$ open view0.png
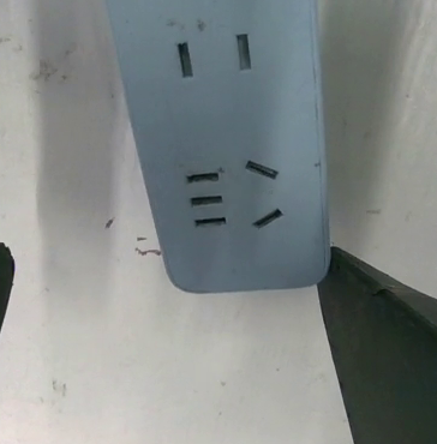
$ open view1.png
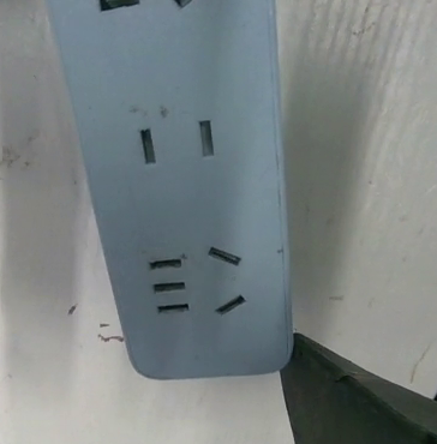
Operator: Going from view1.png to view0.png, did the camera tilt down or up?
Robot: Down
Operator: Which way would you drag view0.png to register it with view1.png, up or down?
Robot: Down
